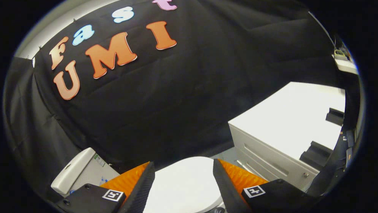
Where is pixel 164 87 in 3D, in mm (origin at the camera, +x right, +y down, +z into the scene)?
(-187, -172, 930)

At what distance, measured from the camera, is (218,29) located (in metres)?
0.898

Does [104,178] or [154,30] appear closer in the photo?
[104,178]

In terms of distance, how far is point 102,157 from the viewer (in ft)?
3.187

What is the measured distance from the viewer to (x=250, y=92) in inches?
41.47

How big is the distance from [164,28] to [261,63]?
0.890 metres

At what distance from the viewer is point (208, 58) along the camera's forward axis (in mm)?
951

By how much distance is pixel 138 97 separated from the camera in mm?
900

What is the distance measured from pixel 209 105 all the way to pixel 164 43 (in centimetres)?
70.2

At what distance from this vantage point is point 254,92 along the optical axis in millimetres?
1038

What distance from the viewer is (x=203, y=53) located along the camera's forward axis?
36.91 inches

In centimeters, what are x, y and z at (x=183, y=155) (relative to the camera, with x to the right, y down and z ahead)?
(-4.9, 54.9, 114.2)

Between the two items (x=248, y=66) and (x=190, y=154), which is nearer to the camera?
(x=248, y=66)

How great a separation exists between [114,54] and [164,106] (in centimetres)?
65.1

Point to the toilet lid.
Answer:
(183,189)

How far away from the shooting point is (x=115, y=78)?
0.819 metres

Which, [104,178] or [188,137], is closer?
[104,178]

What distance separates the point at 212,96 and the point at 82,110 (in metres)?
1.157
